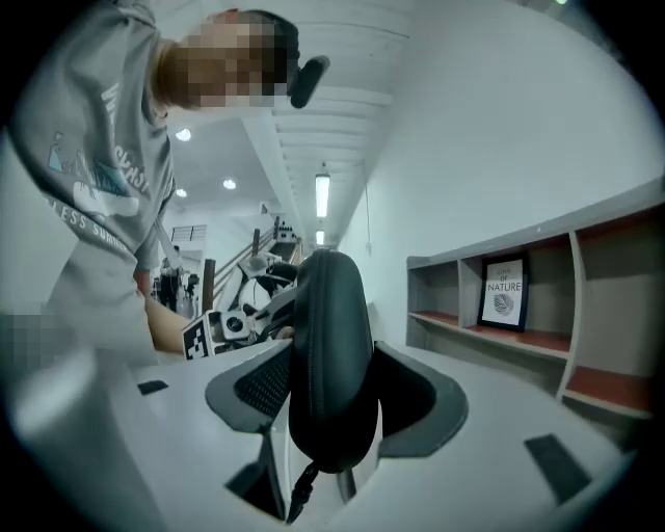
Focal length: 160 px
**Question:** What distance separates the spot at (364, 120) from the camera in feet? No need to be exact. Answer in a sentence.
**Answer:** Relative to the camera, the spot at (364, 120) sits at a depth of 4 feet.

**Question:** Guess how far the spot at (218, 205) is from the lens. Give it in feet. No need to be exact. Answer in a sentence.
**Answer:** The spot at (218, 205) appears at a camera distance of 12 feet.

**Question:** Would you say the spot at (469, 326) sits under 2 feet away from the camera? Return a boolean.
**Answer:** True

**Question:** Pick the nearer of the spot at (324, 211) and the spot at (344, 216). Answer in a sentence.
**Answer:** Weighing the spot at (324, 211) against the spot at (344, 216) for camera distance, the nearer is the spot at (324, 211).

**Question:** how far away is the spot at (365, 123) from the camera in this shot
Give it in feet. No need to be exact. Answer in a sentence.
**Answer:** From the viewpoint of this photo, the spot at (365, 123) is 4 feet away.

